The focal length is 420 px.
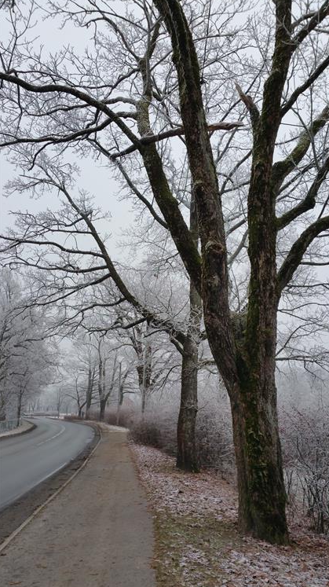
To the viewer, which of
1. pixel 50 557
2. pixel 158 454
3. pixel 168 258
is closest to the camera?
pixel 50 557

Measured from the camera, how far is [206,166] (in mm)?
6079

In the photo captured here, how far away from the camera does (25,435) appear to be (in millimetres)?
27936

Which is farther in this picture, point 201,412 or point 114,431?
point 114,431

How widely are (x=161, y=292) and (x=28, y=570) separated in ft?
51.8

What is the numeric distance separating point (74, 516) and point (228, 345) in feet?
13.8

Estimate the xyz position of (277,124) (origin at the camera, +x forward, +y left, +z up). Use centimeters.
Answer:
(606, -164, 244)

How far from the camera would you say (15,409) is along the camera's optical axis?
59.5 m

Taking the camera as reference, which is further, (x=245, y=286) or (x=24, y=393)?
(x=24, y=393)

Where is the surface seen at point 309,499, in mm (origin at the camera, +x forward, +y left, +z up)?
(6923, -2398, -3395)

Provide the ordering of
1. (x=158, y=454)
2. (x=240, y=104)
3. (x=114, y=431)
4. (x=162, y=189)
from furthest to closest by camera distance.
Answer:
(x=114, y=431), (x=158, y=454), (x=240, y=104), (x=162, y=189)

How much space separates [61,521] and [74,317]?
277 inches

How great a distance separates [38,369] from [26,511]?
28.9 meters

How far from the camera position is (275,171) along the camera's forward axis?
6.70 meters

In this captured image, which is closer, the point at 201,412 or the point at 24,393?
the point at 201,412

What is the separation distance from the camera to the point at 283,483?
18.7 feet

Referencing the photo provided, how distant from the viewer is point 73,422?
2007 inches

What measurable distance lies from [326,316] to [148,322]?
5433 millimetres

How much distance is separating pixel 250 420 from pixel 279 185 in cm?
374

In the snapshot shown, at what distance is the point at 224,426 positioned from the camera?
13.2 meters

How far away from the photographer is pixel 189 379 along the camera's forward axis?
1247cm

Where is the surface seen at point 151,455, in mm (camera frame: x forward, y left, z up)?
(15824, 503, -6098)

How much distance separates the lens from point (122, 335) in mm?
14921
